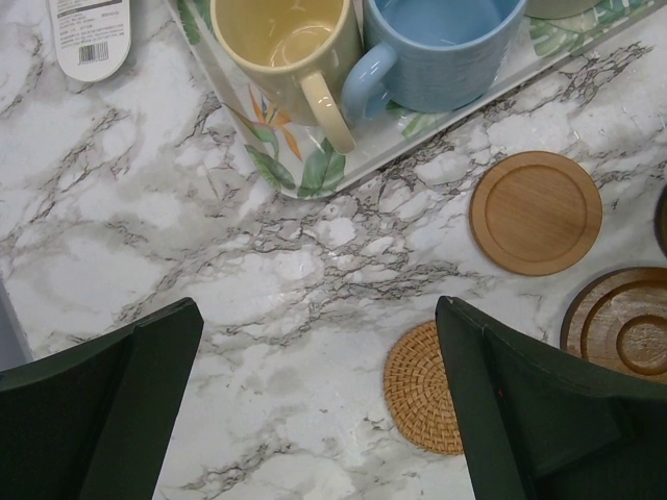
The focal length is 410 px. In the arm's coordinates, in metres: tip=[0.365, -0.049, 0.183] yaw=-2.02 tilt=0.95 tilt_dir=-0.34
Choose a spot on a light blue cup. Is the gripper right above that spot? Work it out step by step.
Light blue cup: pixel (436, 54)
Spot straight below the gripper: (359, 294)
Error right in the image ≈ 0.051 m
Error up in the image ≈ 0.133 m
Image right, in the arm's axes = (cos(yaw), sin(yaw)) = (cos(-2.02), sin(-2.02)) = (-0.434, -0.901)
Image up, in the arm's axes = (-sin(yaw), cos(yaw)) = (0.901, -0.434)
Move = error right * image right + error up * image up = 0.051 * (-0.434, -0.901) + 0.133 * (0.901, -0.434) = (0.098, -0.104) m
Goal = tip + move = (0.365, -0.049) + (0.098, -0.104) = (0.463, -0.153) m
Length of the move = sqrt(0.098^2 + (-0.104)^2) = 0.143 m
Lined up (within 0.02 m)? 0.143 >= 0.02, so no
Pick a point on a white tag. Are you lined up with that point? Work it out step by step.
White tag: pixel (91, 28)
Spot straight below the gripper: (359, 294)
Error right in the image ≈ -0.217 m
Error up in the image ≈ 0.218 m
Image right, in the arm's axes = (cos(yaw), sin(yaw)) = (cos(-2.02), sin(-2.02)) = (-0.434, -0.901)
Image up, in the arm's axes = (-sin(yaw), cos(yaw)) = (0.901, -0.434)
Move = error right * image right + error up * image up = -0.217 * (-0.434, -0.901) + 0.218 * (0.901, -0.434) = (0.291, 0.101) m
Goal = tip + move = (0.365, -0.049) + (0.291, 0.101) = (0.656, 0.052) m
Length of the move = sqrt(0.291^2 + 0.101^2) = 0.308 m
Lined up (within 0.02 m)? 0.308 >= 0.02, so no
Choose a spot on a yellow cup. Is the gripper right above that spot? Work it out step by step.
Yellow cup: pixel (297, 47)
Spot straight below the gripper: (359, 294)
Error right in the image ≈ -0.043 m
Error up in the image ≈ 0.187 m
Image right, in the arm's axes = (cos(yaw), sin(yaw)) = (cos(-2.02), sin(-2.02)) = (-0.434, -0.901)
Image up, in the arm's axes = (-sin(yaw), cos(yaw)) = (0.901, -0.434)
Move = error right * image right + error up * image up = -0.043 * (-0.434, -0.901) + 0.187 * (0.901, -0.434) = (0.187, -0.042) m
Goal = tip + move = (0.365, -0.049) + (0.187, -0.042) = (0.552, -0.091) m
Length of the move = sqrt(0.187^2 + (-0.042)^2) = 0.192 m
Lined up (within 0.02 m)? 0.192 >= 0.02, so no
